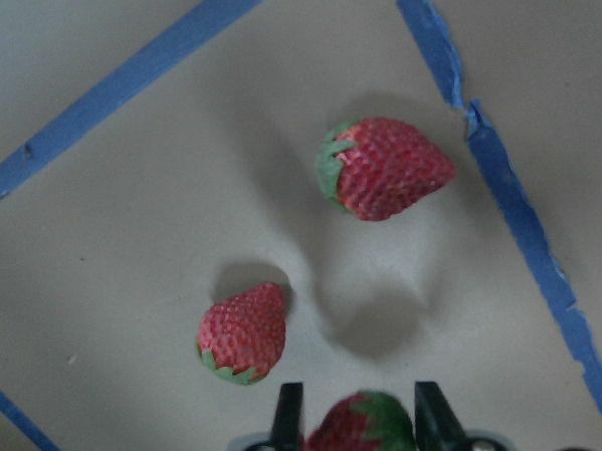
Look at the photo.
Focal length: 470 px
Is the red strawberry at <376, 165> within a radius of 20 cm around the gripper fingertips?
yes
